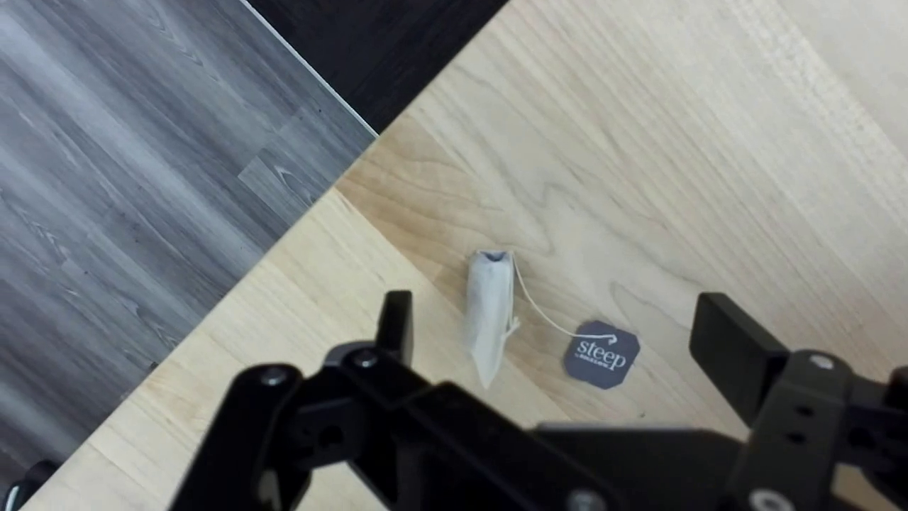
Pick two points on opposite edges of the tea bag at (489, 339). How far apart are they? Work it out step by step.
Actual size ≈ 5.6 cm
Endpoints: (486, 388), (496, 251)
Size in the image = √((496 − 486)² + (388 − 251)²) = 137 px
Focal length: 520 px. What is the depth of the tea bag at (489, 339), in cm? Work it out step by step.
Distance from the camera = focal length × actual size / size in the image = 520 × 5.6 / 137 = 21.3 cm
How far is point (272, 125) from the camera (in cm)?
107.0
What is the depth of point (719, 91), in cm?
20.0
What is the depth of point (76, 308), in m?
1.168
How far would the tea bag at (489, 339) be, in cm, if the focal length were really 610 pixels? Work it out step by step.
Distance from the camera = focal length × actual size / size in the image = 610 × 5.6 / 137 = 24.9 cm
